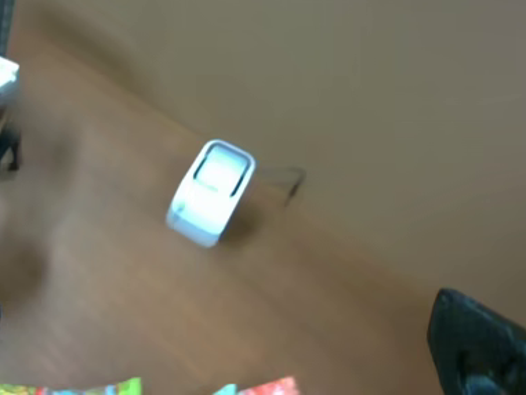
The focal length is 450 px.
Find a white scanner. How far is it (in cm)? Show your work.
Position in the image: (213, 185)
Endpoints: (187, 235), (234, 145)
Apparent size = √((234 - 187)² + (235 - 145)²) = 102 px
Real size ≈ 16.3 cm
Depth = focal length × real size / apparent size = 450 × 16.3 / 102 = 71.9 cm
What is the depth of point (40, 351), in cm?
49.0
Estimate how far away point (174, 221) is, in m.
0.691
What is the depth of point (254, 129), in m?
0.798
